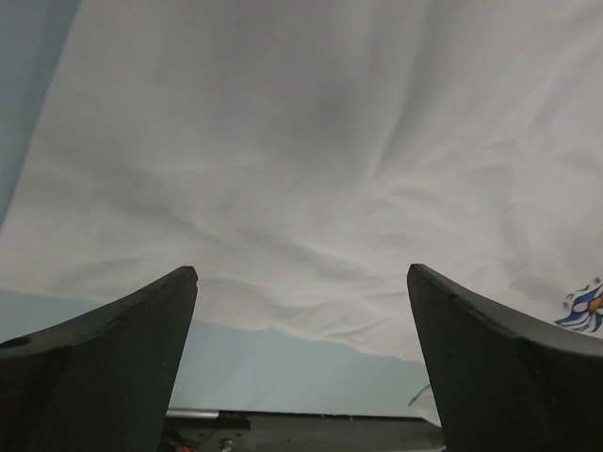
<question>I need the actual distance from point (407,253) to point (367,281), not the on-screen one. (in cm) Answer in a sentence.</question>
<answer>The actual distance between point (407,253) and point (367,281) is close to 3.4 centimeters.</answer>
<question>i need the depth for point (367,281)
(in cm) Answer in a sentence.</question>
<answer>From where the picture was taken, point (367,281) is about 23.4 centimeters away.</answer>
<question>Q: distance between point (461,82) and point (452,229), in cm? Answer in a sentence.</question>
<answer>Point (461,82) and point (452,229) are 8.5 centimeters apart.</answer>
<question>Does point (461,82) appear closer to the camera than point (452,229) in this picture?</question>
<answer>Yes</answer>
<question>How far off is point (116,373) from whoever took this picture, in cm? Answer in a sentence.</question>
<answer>The distance from the camera to point (116,373) is 8.7 centimeters.</answer>
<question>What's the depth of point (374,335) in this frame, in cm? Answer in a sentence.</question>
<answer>The distance between the lens and point (374,335) is 29.3 centimeters.</answer>
